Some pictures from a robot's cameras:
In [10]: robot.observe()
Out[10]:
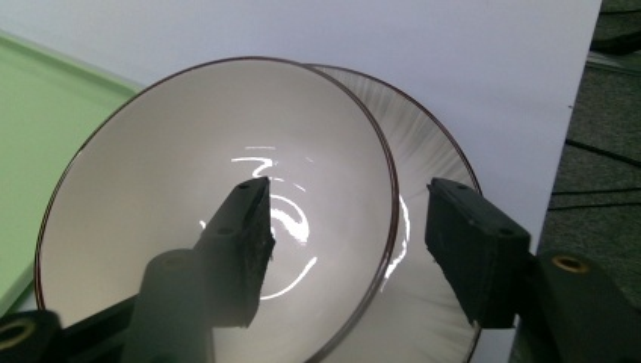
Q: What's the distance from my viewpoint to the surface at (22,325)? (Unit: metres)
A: 0.053
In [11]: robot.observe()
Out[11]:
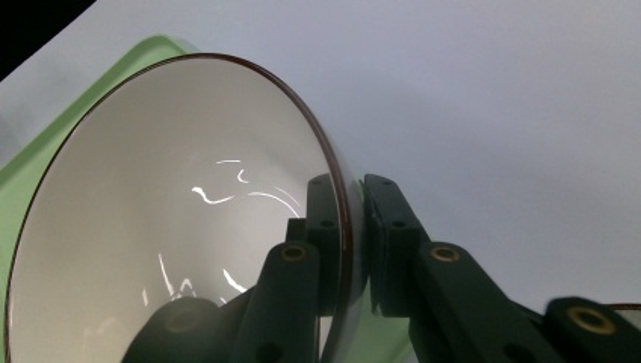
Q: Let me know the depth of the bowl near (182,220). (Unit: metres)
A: 0.158
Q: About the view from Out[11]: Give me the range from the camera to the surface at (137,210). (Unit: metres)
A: 0.155
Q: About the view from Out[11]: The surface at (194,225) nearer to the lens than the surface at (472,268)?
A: no
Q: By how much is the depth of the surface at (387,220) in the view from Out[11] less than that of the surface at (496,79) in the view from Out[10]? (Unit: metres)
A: 0.125
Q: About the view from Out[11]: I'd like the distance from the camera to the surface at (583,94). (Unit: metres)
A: 0.196
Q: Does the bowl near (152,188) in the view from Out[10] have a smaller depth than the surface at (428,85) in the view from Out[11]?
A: yes
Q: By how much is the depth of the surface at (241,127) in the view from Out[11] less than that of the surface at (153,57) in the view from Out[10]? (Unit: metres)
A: 0.129
